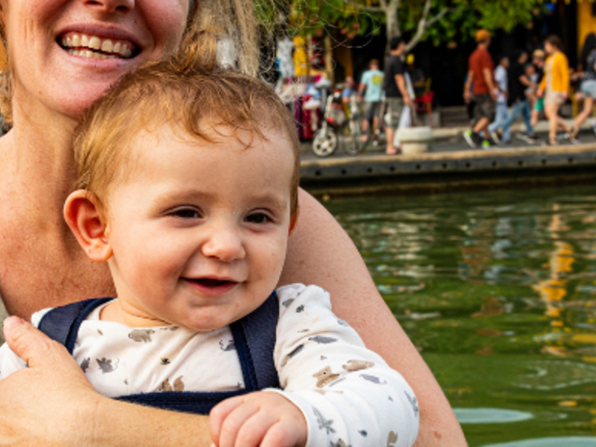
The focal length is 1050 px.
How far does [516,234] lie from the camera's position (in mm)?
10535

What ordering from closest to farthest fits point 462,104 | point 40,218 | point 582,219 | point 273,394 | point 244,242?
1. point 273,394
2. point 244,242
3. point 40,218
4. point 582,219
5. point 462,104

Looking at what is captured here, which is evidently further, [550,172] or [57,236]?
[550,172]

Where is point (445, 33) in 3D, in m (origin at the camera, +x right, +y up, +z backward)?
(3.08, 3.99, -22.36)

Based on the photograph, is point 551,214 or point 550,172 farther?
point 550,172

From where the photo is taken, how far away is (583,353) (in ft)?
18.7

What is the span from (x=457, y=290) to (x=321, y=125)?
10023mm

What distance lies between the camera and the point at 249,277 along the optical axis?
150cm

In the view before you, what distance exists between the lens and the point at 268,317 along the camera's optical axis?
1547mm

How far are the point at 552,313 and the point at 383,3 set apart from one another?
13.0m

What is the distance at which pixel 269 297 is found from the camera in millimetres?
1582

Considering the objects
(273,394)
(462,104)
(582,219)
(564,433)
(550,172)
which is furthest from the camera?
(462,104)

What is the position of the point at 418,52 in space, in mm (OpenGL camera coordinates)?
(2852, 4090, -25437)

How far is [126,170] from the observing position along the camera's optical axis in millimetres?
1535

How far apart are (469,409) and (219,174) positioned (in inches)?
141

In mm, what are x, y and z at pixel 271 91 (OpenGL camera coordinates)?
(-43, 207, -1644)

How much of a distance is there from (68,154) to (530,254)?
7.88 metres

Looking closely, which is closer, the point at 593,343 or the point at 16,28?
the point at 16,28

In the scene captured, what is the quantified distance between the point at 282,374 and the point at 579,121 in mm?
16129

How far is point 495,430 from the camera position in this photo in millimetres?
4527

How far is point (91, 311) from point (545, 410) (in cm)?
348

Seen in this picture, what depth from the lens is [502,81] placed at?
18.7 m

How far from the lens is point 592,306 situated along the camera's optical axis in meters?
6.93
